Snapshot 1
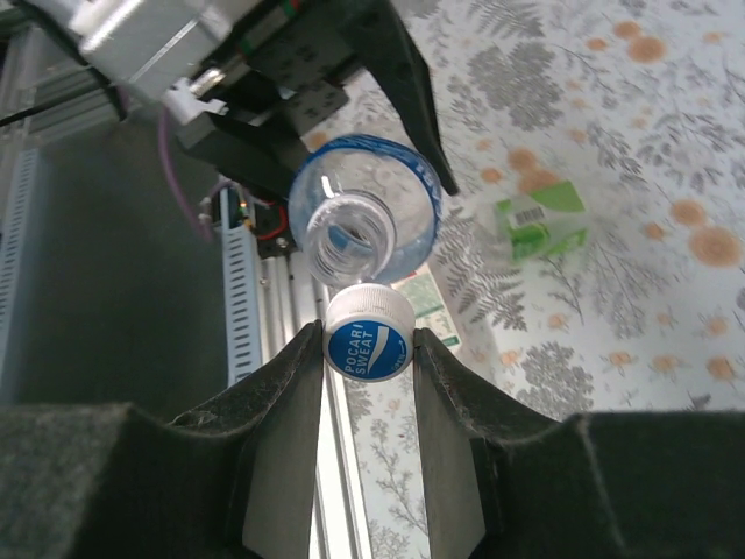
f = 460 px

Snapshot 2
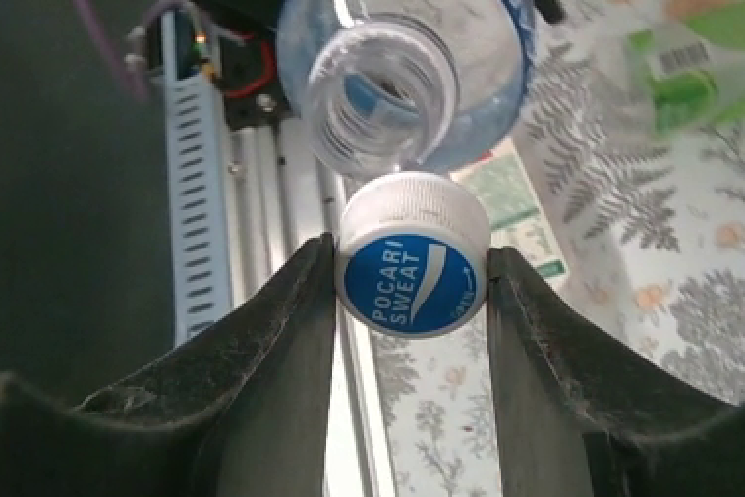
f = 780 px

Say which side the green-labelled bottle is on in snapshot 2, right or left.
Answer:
right
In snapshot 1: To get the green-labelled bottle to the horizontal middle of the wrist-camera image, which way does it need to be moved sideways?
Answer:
left
